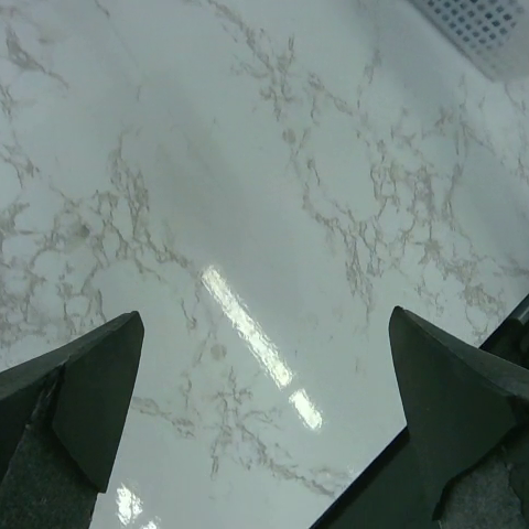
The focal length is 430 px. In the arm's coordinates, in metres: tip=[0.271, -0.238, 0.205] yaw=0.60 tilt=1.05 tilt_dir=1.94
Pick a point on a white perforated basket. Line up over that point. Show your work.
White perforated basket: pixel (513, 39)
Where the gripper would land: (176, 321)
Error right in the picture ≈ 0.297 m
Error up in the picture ≈ 0.259 m
Picture right, in the arm's axes = (cos(yaw), sin(yaw)) = (cos(0.60), sin(0.60)) = (0.825, 0.565)
Picture up, in the arm's axes = (-sin(yaw), cos(yaw)) = (-0.565, 0.825)
Move = error right × picture right + error up × picture up = 0.297 × (0.825, 0.565) + 0.259 × (-0.565, 0.825) = (0.099, 0.381) m
Target = tip + move = (0.271, -0.238) + (0.099, 0.381) = (0.370, 0.143) m
Length of the move = √(0.099² + 0.381²) = 0.394 m
Lined up before moving (within 0.02 m)? 0.394 ≥ 0.02, so no
